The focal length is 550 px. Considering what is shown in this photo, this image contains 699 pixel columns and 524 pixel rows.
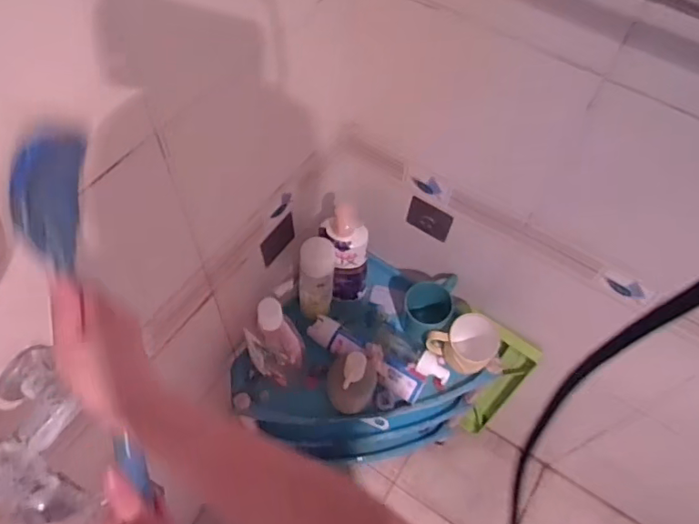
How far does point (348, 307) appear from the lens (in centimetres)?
103.3

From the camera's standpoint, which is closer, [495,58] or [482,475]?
[495,58]

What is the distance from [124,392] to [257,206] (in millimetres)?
439

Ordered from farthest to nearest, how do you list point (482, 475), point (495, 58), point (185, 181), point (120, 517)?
1. point (482, 475)
2. point (495, 58)
3. point (185, 181)
4. point (120, 517)

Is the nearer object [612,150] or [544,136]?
[612,150]

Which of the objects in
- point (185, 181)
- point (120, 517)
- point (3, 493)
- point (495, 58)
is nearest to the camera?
point (120, 517)

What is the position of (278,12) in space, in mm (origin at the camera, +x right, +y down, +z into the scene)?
(-77, -270, 600)

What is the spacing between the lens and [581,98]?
635mm

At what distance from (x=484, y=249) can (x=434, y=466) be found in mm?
691

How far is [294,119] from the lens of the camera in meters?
0.75

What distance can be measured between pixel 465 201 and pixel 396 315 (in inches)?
11.25

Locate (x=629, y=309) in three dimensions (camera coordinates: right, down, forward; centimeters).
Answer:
(42.0, 7.2, 83.1)

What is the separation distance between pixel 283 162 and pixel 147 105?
292mm

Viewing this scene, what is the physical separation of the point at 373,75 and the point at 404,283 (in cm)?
43.3

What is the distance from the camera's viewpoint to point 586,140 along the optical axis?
25.67 inches

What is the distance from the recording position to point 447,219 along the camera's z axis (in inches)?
36.21

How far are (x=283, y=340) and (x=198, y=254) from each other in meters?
0.19

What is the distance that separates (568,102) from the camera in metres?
0.65

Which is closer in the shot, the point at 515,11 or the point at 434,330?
the point at 515,11

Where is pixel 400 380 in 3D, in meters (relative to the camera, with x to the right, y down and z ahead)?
(0.086, 0.202, 0.943)

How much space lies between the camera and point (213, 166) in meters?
0.65

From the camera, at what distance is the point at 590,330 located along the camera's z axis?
0.94 metres

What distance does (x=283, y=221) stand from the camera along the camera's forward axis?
34.69 inches
